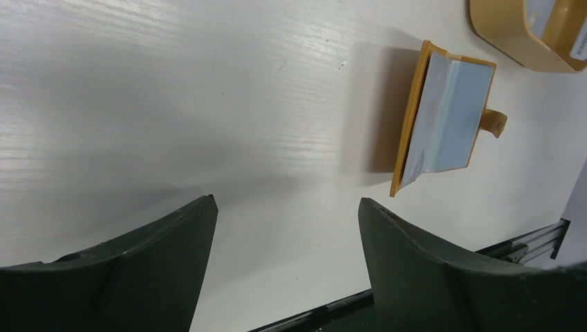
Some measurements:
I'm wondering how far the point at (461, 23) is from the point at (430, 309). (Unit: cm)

25.2 cm

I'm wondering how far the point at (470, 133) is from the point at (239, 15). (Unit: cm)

23.9 cm

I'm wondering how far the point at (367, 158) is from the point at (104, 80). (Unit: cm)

17.3 cm

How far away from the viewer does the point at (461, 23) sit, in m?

0.242 m

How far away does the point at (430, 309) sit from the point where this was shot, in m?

0.069 m

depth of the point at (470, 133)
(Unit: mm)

282 mm

